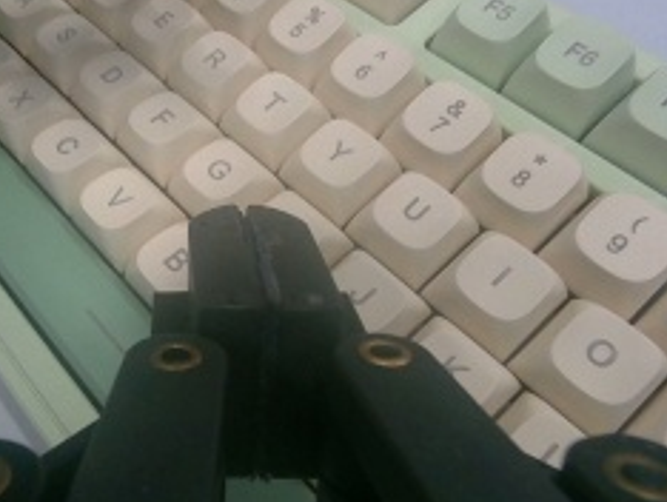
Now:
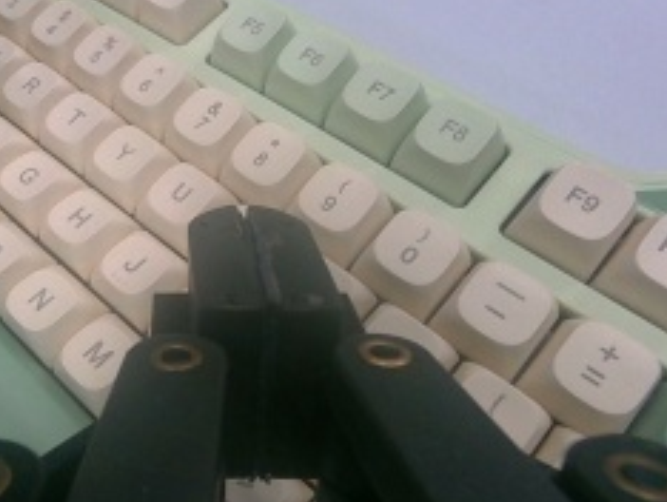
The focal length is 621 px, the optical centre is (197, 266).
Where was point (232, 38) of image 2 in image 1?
[471, 22]
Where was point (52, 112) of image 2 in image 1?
[243, 94]
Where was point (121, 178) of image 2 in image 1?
[336, 184]
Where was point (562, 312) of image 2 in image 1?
out of view
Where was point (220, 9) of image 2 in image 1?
out of view
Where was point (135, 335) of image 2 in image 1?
hidden
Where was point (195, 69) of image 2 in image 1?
[412, 56]
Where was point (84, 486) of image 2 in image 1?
on the gripper
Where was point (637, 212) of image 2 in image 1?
out of view
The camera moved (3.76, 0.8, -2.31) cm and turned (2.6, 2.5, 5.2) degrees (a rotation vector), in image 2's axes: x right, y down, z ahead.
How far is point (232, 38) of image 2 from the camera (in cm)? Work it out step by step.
Match in image 1: (471, 22)
Lens distortion: small
Without the rotation = (471, 22) rotated by (-2.6, -2.5, -5.2) degrees = (414, 36)
Parallax in x = 414 - 232 = 182 px
Pixels from centre = 414 - 197 = 217 px
Depth = (focal length × move right - pixels from centre × move ahead) / parallax = (621 × 3.76 - 217 × (-2.31)) / 182 = (2334.96 - (-501.27)) / 182 = 2836.23 / 182 = 15.6 cm
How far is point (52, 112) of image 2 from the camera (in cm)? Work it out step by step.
Match in image 1: (243, 94)
Lens distortion: small
Without the rotation = (243, 94) rotated by (-2.6, -2.5, -5.2) degrees = (201, 122)
Parallax in x = 201 - 52 = 149 px
Pixels from centre = 201 - 197 = 4 px
Depth = (focal length × move right - pixels from centre × move ahead) / parallax = (621 × 3.76 - 4 × (-2.31)) / 149 = (2334.96 - (-9.24)) / 149 = 2344.2 / 149 = 15.7 cm
